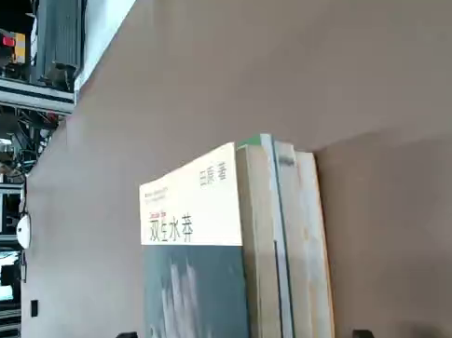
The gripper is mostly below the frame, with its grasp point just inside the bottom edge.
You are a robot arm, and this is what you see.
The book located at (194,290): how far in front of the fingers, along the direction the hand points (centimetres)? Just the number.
6.5
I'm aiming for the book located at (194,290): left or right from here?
left
